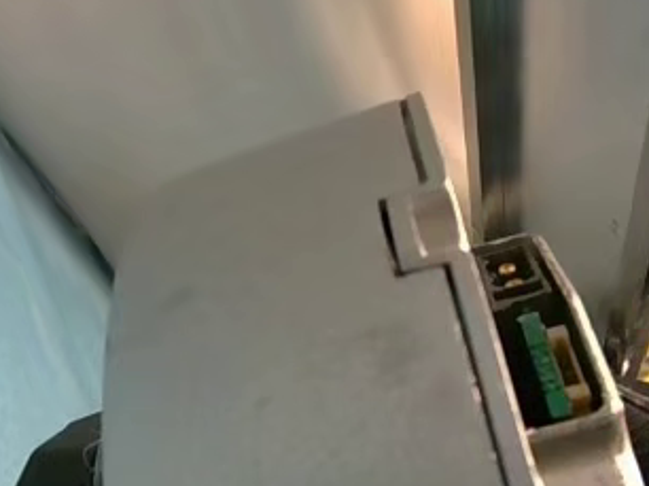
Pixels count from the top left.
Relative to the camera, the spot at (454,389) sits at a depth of 6.4 cm.
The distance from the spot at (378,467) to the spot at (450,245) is 2.0 cm.
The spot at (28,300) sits 46.0 cm from the camera.
